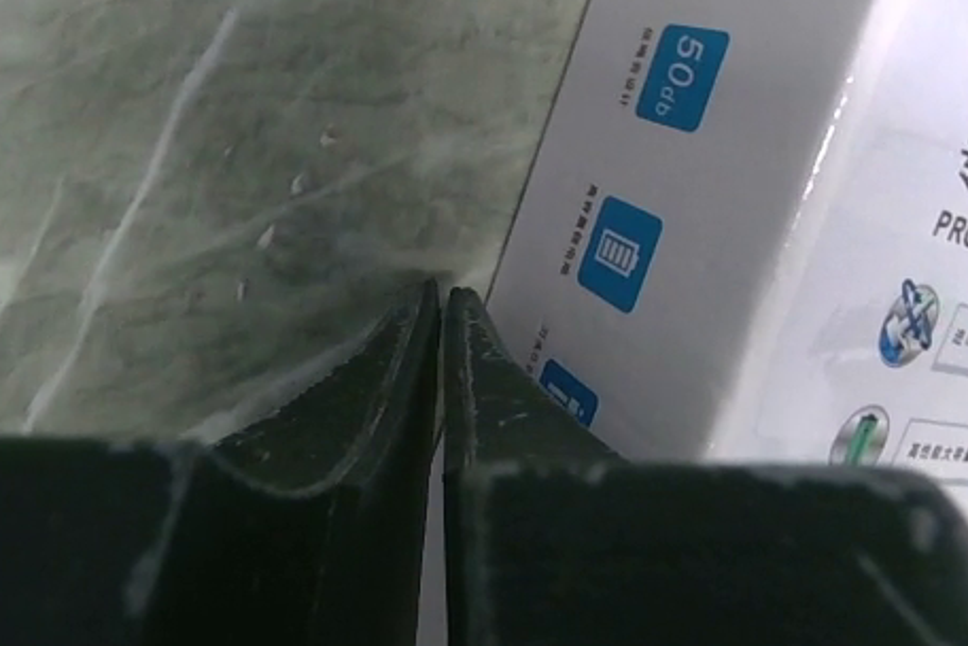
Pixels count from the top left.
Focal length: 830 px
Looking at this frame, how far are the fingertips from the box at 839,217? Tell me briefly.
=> The straight-line distance between the gripper tips and the box at 839,217 is 2.7 in.
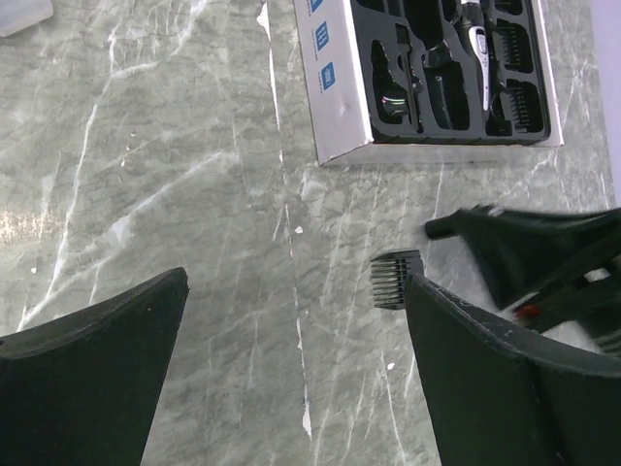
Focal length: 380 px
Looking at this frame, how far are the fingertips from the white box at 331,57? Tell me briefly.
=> The straight-line distance between the gripper tips and the white box at 331,57 is 7.4 in.
